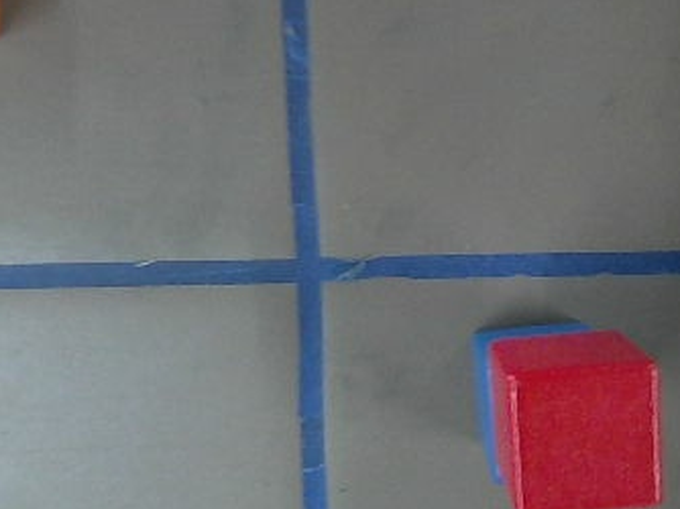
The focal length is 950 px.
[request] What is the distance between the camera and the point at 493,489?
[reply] 39.7 cm from the camera.
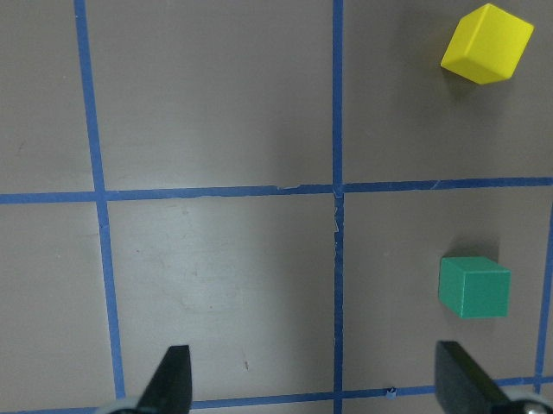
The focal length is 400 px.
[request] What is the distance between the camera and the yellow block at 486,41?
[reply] 35.2 cm from the camera.
